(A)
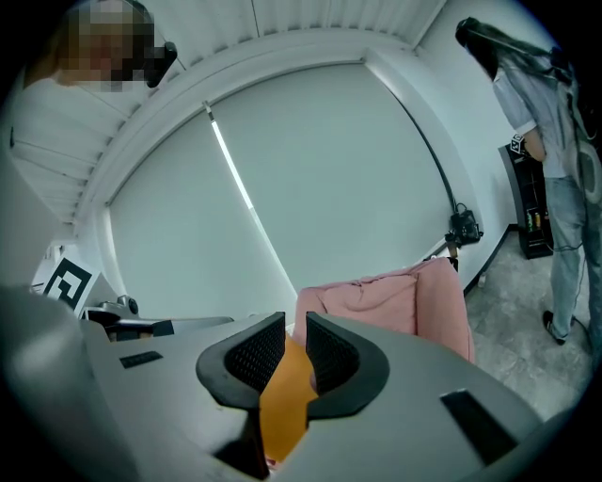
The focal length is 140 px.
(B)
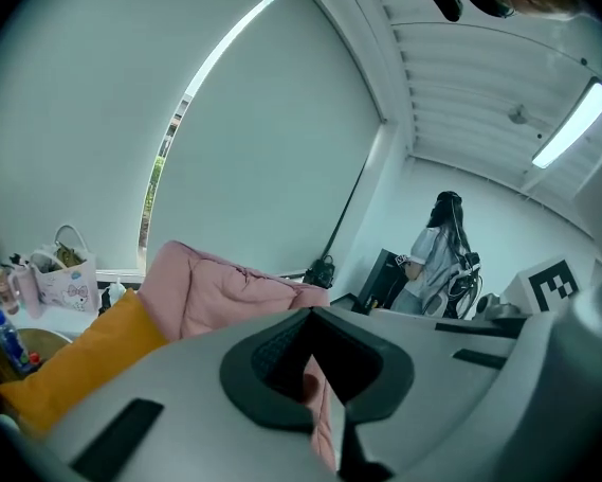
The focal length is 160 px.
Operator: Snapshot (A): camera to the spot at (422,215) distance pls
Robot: ~94.5cm.
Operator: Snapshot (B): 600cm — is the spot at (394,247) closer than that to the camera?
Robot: Yes.
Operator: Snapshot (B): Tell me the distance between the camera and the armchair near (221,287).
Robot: ~50.0cm.
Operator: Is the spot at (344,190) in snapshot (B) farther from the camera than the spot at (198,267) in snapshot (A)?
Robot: Yes.
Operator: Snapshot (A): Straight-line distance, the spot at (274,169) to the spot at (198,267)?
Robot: ~87.5cm.
